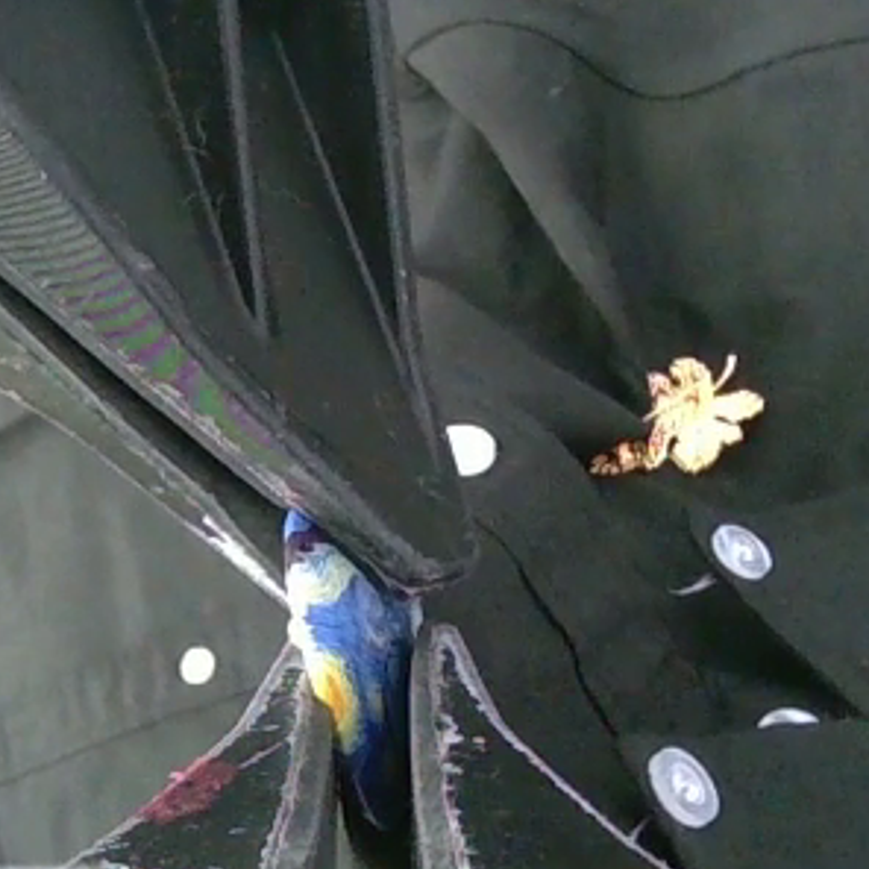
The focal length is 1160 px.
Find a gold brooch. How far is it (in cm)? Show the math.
Pixel: (688, 412)
Opposite edges: (651, 470), (732, 355)
Apparent size = sqrt((732 - 651)**2 + (470 - 355)**2) = 141 px
Actual size ~ 3.5 cm
Depth = focal length * actual size / apparent size = 1160 * 3.5 / 141 = 28.8 cm
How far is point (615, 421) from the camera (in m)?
0.295
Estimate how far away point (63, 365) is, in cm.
12.1
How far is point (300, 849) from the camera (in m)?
0.082
